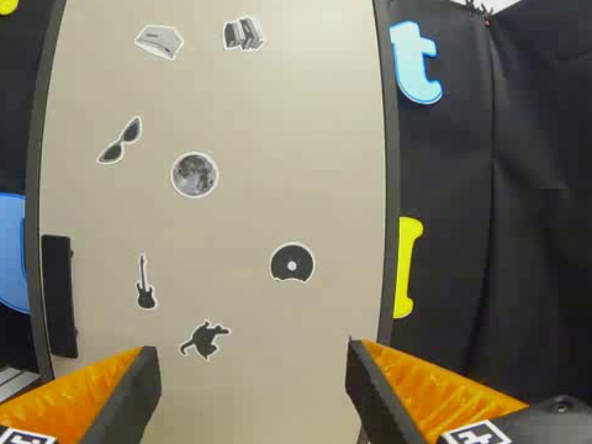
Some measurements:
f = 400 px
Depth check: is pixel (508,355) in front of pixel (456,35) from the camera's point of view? yes
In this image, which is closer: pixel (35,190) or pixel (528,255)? pixel (35,190)
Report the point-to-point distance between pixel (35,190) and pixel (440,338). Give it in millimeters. 1193 mm
